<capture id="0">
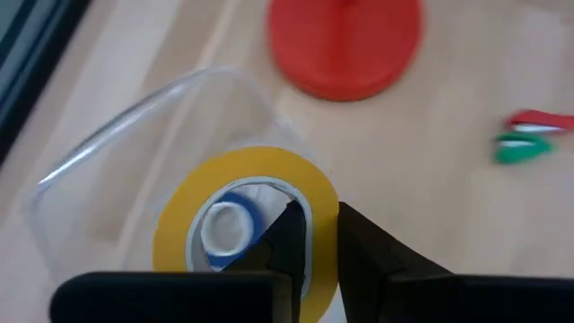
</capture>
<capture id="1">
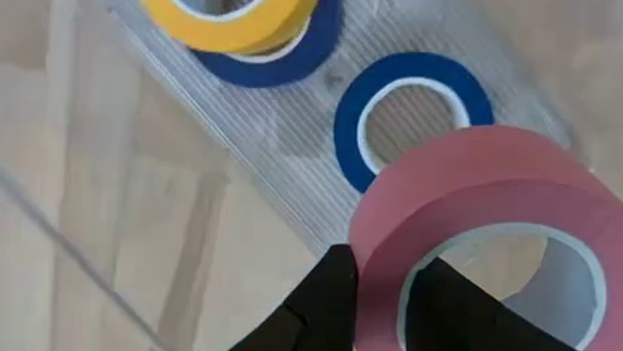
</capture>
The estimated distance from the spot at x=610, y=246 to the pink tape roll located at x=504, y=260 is 0.14 m.
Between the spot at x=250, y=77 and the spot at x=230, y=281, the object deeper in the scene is the spot at x=230, y=281.
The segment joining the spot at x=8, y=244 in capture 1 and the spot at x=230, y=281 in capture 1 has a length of 0.12 m.
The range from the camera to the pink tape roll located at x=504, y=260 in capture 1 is 0.22 m.
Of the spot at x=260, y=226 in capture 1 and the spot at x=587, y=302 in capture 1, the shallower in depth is the spot at x=587, y=302 in capture 1.
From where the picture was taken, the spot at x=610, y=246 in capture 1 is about 0.09 m away.
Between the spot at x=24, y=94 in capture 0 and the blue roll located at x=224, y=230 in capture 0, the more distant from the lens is the spot at x=24, y=94 in capture 0.
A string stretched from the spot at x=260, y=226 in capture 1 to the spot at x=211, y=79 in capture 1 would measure 0.07 m.
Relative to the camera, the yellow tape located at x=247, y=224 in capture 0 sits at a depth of 0.25 m.
